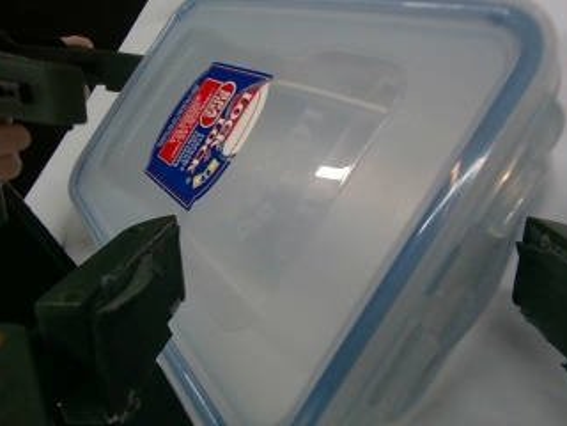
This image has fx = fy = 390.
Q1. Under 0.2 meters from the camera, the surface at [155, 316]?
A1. yes

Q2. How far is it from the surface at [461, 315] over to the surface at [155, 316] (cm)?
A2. 10.0

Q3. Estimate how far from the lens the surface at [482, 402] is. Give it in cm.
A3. 11.7

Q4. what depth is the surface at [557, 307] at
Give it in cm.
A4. 7.5

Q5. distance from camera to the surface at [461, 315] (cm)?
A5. 12.7

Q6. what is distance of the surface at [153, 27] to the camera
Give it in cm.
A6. 41.8

